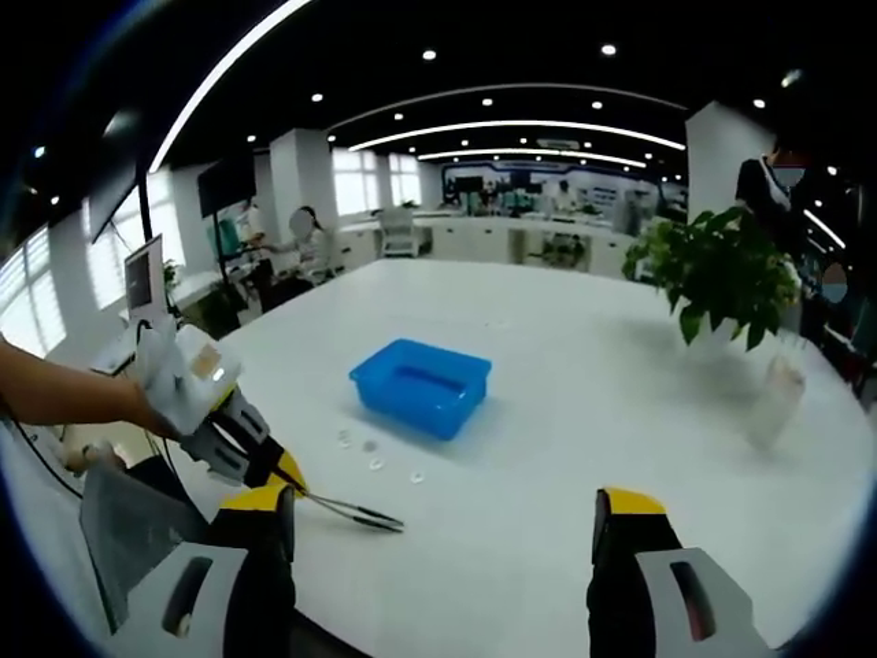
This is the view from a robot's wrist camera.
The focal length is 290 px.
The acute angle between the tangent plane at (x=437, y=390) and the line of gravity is 89 degrees.
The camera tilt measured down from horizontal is 26 degrees.
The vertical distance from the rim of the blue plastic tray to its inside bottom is 2in.
